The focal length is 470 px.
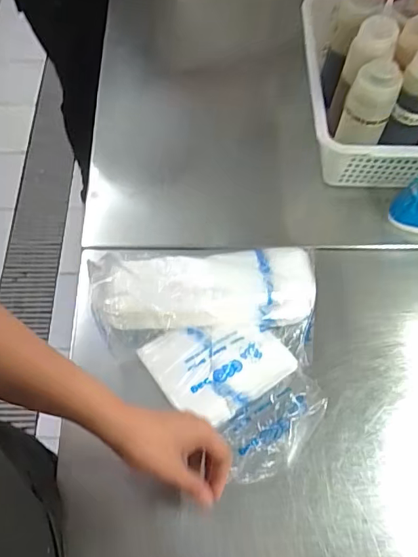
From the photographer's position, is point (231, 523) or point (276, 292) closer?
point (231, 523)

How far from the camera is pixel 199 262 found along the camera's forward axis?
2.068ft

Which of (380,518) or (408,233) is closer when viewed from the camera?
(380,518)

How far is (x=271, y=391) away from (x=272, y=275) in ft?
0.511

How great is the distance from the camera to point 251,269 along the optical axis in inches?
24.59

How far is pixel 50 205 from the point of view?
189.2 cm

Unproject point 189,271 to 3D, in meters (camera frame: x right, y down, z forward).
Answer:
(-0.025, -0.005, 0.619)

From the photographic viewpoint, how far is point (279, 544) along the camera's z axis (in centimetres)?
47.7

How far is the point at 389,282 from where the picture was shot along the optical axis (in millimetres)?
676

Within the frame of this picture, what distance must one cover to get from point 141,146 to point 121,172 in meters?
0.063

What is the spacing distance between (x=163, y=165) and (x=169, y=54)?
1.118 feet

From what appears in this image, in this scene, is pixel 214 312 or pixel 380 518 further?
pixel 214 312

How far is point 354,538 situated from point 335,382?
0.181 metres

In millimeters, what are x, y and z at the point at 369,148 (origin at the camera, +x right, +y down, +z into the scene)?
(209, -164, 666)

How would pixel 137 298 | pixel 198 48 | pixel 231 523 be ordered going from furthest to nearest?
pixel 198 48 → pixel 137 298 → pixel 231 523

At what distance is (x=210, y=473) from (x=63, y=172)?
1714 millimetres

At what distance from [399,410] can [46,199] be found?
1.667m

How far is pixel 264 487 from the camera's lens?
19.78 inches

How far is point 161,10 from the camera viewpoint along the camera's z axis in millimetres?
1106

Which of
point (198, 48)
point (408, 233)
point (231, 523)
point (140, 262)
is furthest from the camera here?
point (198, 48)

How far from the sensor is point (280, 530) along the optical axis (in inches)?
19.03

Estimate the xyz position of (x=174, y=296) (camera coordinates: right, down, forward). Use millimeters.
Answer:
(-44, 26, 602)

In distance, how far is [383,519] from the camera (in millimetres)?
496
